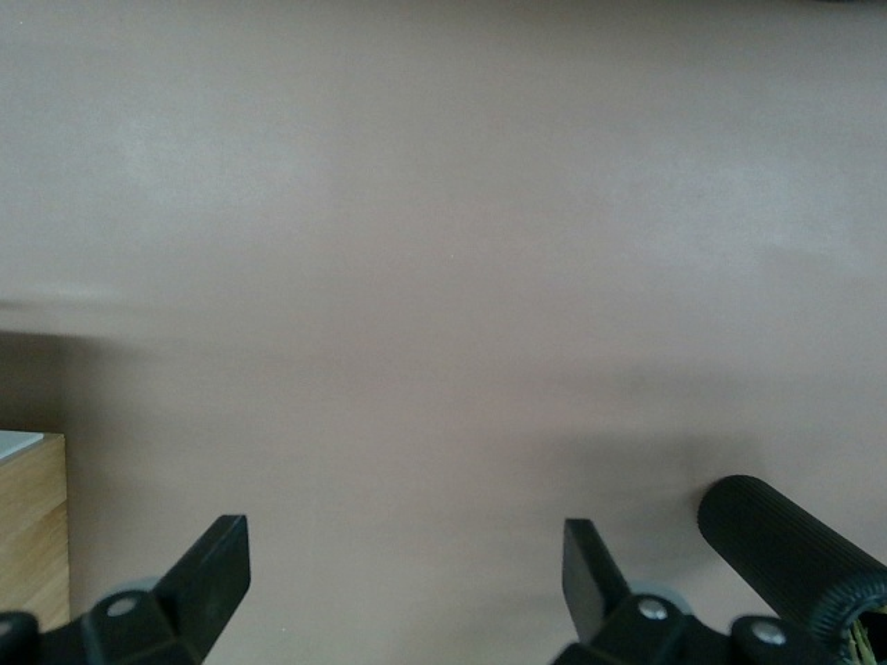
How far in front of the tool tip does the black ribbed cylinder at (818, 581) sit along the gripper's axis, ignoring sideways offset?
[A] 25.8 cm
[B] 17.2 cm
A
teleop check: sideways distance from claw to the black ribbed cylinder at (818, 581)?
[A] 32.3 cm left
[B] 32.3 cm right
B
